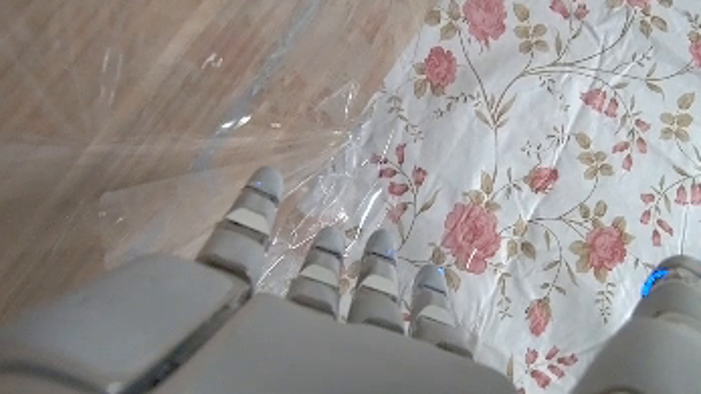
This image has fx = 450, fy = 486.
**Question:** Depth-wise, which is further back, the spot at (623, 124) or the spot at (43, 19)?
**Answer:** The spot at (623, 124).

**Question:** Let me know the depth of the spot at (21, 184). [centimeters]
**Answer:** ~19.4cm.

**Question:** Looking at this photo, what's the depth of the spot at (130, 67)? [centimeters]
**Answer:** ~20.6cm.

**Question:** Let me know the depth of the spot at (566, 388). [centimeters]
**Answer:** ~53.1cm.

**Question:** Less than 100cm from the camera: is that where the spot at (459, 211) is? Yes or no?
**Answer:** Yes.

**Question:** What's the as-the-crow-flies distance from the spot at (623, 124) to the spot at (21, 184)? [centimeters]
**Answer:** ~62.8cm.

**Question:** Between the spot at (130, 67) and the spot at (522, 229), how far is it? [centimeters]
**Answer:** ~48.7cm.

